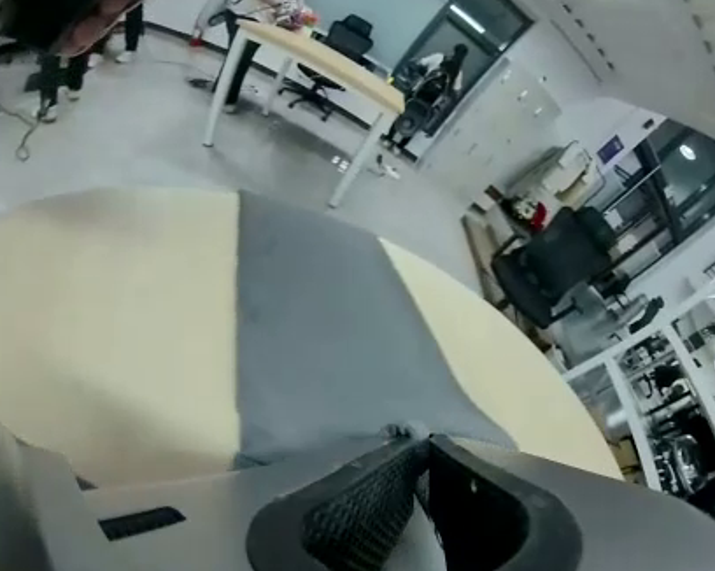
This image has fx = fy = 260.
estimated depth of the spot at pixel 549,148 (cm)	293
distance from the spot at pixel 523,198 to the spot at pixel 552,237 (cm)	243
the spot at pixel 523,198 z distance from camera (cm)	338
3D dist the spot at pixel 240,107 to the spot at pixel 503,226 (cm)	324
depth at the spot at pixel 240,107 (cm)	209
